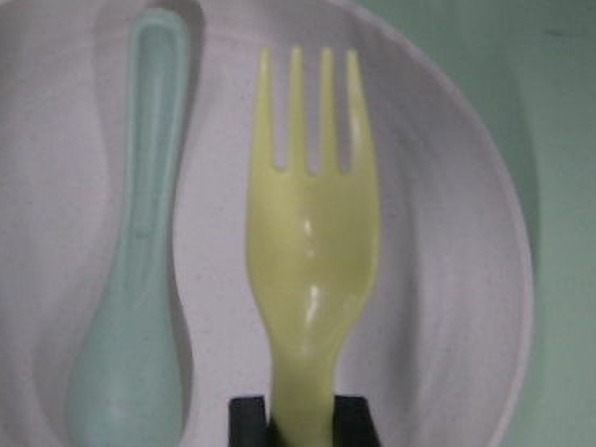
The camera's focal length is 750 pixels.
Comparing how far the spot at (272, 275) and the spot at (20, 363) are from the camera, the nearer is the spot at (272, 275).
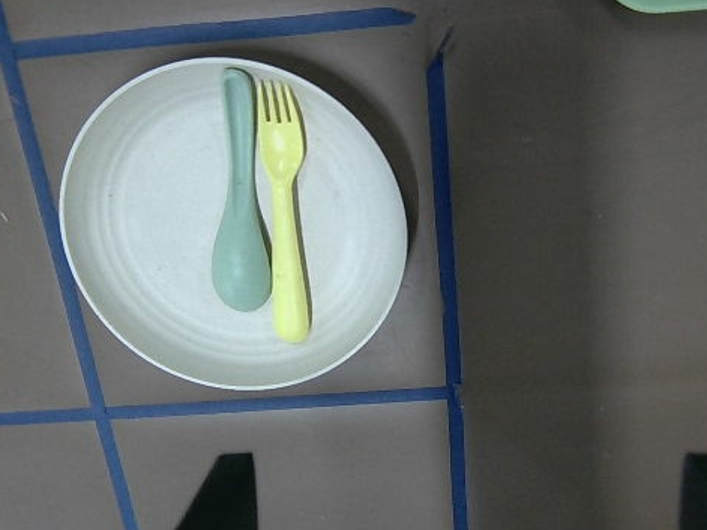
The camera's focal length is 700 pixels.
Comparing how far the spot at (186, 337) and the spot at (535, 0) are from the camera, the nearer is the spot at (535, 0).
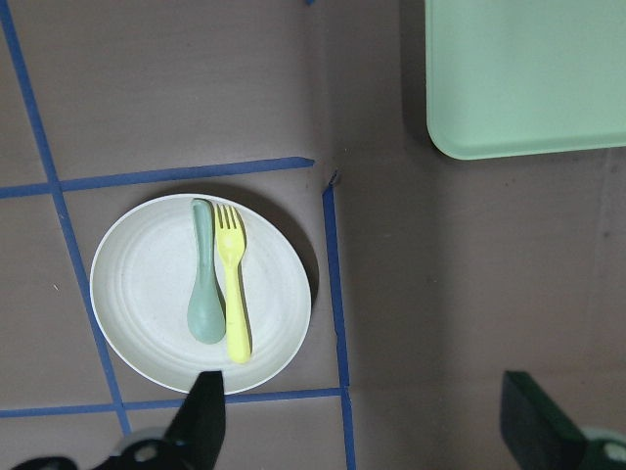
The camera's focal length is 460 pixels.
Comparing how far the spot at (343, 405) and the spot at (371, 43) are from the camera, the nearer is the spot at (371, 43).
